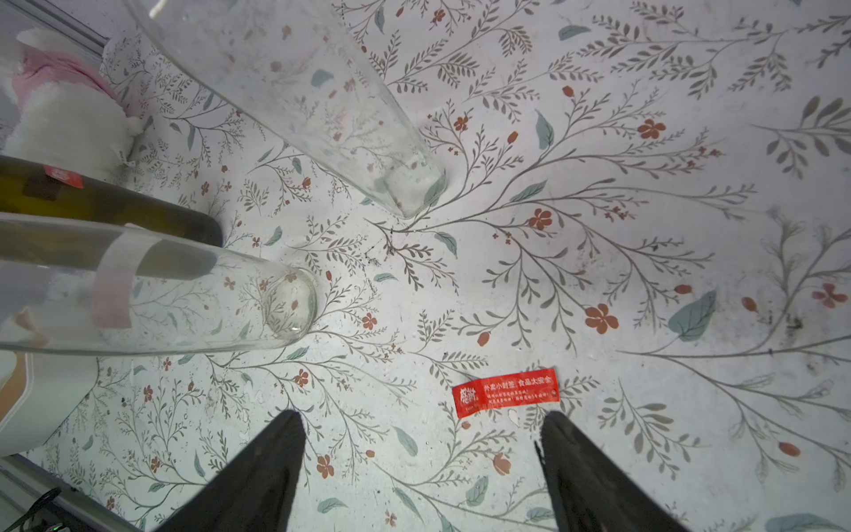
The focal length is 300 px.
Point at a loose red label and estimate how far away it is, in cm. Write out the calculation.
Location: (507, 391)
Edge pixels: (454, 401), (558, 383)
Apparent span = sqrt((558 - 454)^2 + (401 - 383)^2) = 106 px
Actual span: about 7.3 cm
Depth = focal length * actual span / apparent span = 300 * 7.3 / 106 = 20.7 cm
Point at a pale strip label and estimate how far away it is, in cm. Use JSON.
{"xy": [113, 285], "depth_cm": 16.5}
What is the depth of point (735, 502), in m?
0.166
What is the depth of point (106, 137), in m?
0.442
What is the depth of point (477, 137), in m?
0.260
